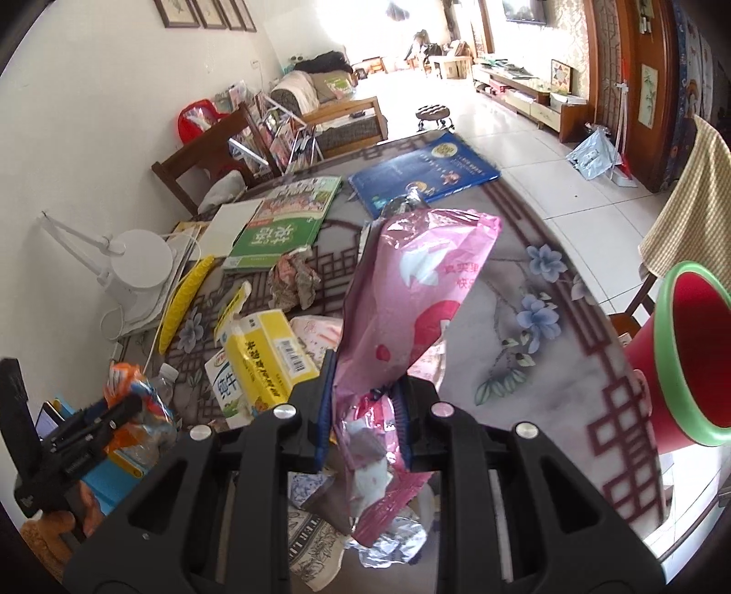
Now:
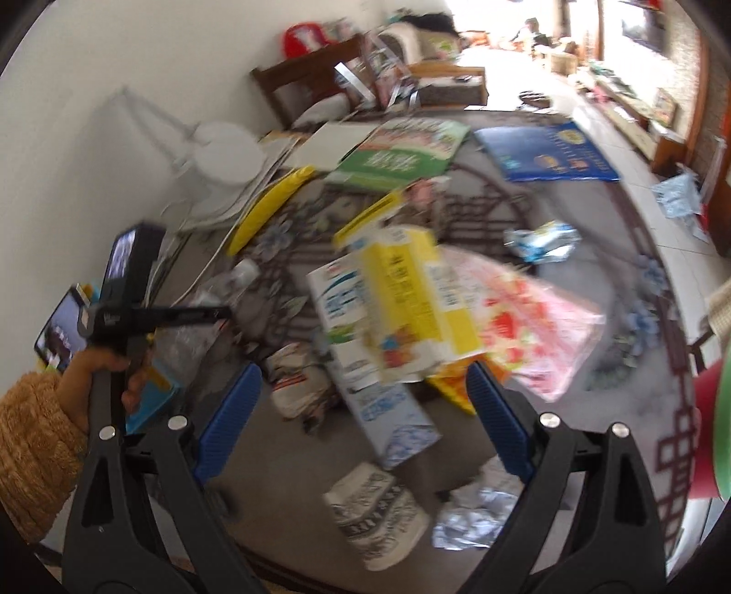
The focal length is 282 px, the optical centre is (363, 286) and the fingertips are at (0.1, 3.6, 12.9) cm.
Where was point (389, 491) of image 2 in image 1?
[307, 525]
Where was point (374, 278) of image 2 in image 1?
[236, 363]
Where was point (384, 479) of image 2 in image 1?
[299, 515]
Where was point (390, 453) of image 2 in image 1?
[295, 494]
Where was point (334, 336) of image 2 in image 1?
[227, 412]
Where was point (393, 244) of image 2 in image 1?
[246, 332]
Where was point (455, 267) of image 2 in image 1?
[304, 336]
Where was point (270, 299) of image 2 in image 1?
[195, 387]
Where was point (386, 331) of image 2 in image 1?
[250, 404]
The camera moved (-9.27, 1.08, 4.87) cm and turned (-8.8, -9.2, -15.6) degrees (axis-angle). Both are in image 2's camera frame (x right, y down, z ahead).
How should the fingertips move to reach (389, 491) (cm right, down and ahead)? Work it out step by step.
In image 1: (307, 525)
Lens distortion: too large to triangulate
Estimated depth ≈ 18.0 cm
Right of the camera ≈ 2.0 cm
Down from the camera ≈ 16.3 cm
From the fingertips = (right, down, depth) - fingertips = (2.0, 16.3, 18.0) - (0.1, 3.6, 12.9) = (1.9, 12.7, 5.1) cm
Between the fingers? no
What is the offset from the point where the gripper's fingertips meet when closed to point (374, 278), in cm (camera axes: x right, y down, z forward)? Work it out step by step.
In image 1: (236, 363)
Lens distortion: too large to triangulate
Estimated depth ≈ 20.1 cm
Right of the camera = (x - centre x) × depth / focal length = (374 - 363) × 20.1 / 282 = 0.8 cm
Down from the camera = (y - centre y) × depth / focal length = (278 - 286) × 20.1 / 282 = -0.6 cm
From the fingertips = (right, down, depth) - fingertips = (0.8, -0.6, 20.1) - (0.1, 3.6, 12.9) = (0.7, -4.2, 7.2) cm
Between the fingers? no
